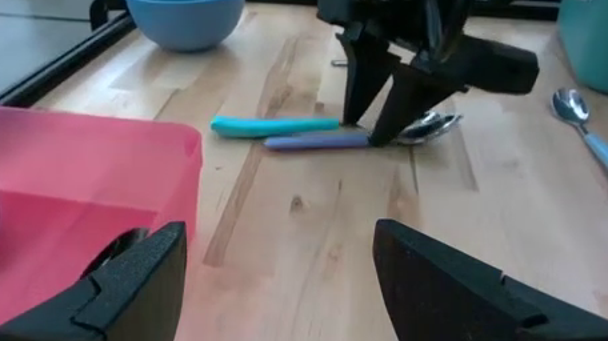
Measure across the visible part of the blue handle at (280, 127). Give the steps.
True size: about 10.8 cm
Edge pixels: (211, 126), (336, 128)
Size in pixels = sqrt((336 - 211)^2 + (128 - 126)^2) = 125 px
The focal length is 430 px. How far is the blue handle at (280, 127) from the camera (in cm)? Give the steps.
Depth = focal length * true size / size in pixels = 430 * 10.8 / 125 = 37.2 cm
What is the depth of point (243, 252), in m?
0.267
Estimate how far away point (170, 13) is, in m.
0.475
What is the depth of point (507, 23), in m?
0.614
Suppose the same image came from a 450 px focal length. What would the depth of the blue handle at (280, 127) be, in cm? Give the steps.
Depth = focal length * true size / size in pixels = 450 * 10.8 / 125 = 38.9 cm
